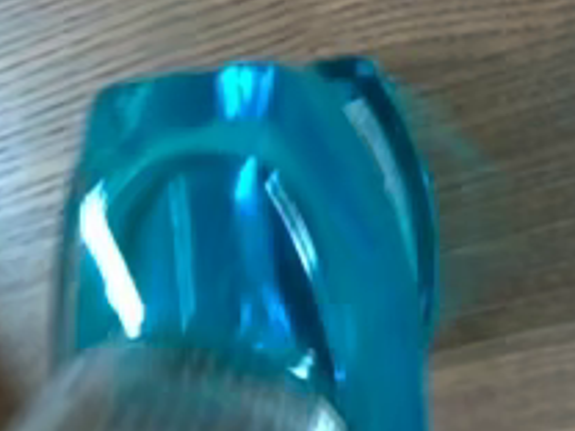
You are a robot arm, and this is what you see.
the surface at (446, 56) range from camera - 8 in
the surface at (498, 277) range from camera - 8 in
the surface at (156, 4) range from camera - 9 in
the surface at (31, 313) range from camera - 9 in
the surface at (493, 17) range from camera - 8 in
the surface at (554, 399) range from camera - 9 in
